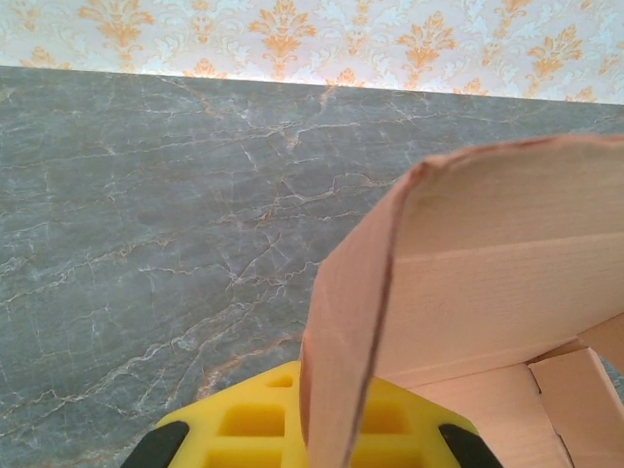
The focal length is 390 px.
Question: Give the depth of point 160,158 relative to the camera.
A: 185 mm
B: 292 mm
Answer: B

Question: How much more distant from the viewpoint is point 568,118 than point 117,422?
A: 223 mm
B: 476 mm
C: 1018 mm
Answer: A

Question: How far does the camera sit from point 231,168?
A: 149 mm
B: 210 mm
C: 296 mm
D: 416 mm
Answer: C

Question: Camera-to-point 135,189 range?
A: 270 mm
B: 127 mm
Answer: A

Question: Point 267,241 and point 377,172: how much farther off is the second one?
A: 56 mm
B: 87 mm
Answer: A

